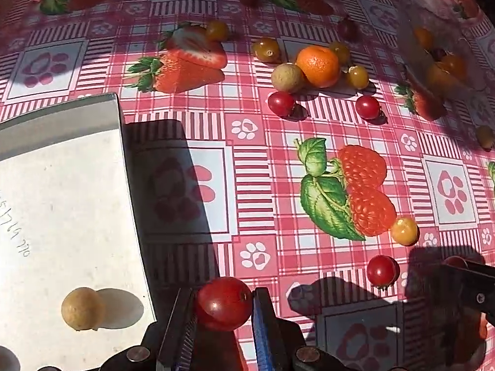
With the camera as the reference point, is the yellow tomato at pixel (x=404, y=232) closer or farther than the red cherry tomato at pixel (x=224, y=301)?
farther

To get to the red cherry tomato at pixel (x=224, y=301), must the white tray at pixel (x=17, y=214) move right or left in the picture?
right

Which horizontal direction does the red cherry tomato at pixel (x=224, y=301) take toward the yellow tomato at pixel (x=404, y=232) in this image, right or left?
right

